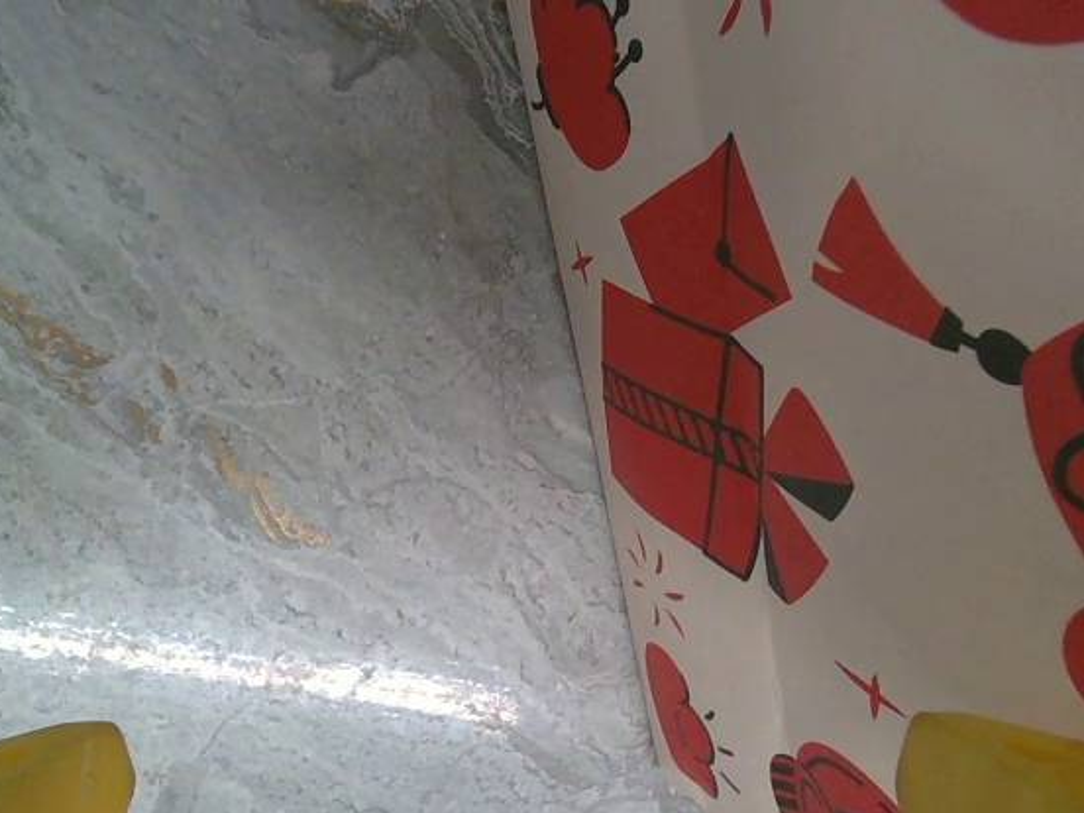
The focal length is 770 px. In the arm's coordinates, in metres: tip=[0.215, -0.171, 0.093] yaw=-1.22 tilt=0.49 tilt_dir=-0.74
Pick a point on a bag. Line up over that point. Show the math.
Bag: pixel (882, 493)
Where the gripper would land: (348, 559)
Gap right in the picture ≈ 0.050 m
Gap up in the picture ≈ 0.030 m
Picture right, in the arm's axes = (cos(yaw), sin(yaw)) = (cos(-1.22), sin(-1.22)) = (0.344, -0.939)
Picture up, in the arm's axes = (-sin(yaw), cos(yaw)) = (0.939, 0.344)
Move = gap right × picture right + gap up × picture up = 0.050 × (0.344, -0.939) + 0.030 × (0.939, 0.344) = (0.045, -0.037) m
Target = tip + move = (0.215, -0.171) + (0.045, -0.037) = (0.260, -0.208) m
Length of the move = √(0.045² + (-0.037)²) = 0.058 m
Lined up to begin with (within 0.02 m)? 0.058 ≥ 0.02, so no
